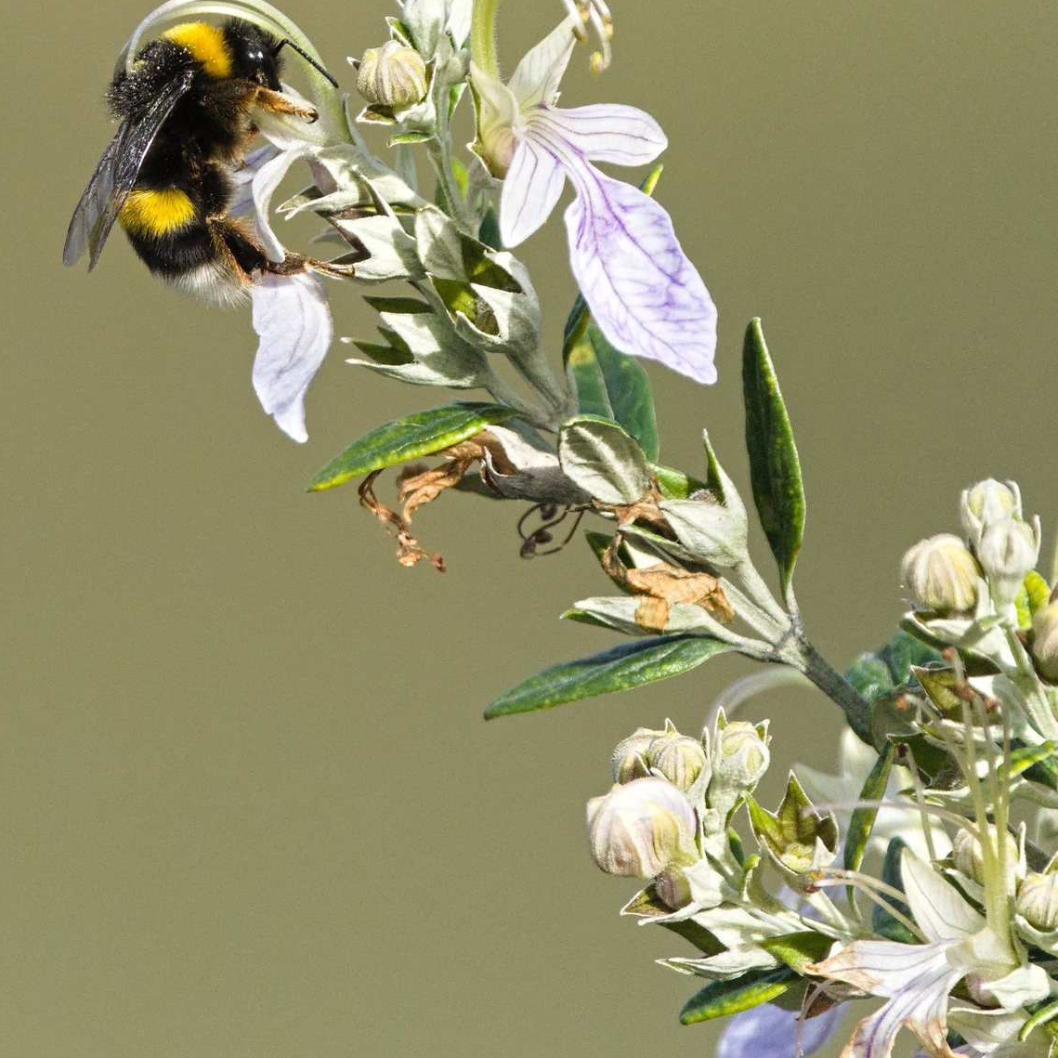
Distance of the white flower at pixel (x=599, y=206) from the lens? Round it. 17 cm
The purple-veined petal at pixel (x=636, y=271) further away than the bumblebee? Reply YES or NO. NO
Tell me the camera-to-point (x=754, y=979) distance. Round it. 17 cm
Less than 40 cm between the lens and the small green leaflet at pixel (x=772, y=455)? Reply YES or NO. YES
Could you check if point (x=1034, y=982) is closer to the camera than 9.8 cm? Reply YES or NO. NO
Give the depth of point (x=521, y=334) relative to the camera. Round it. 17 cm
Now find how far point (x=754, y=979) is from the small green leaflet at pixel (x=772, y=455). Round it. 3 cm
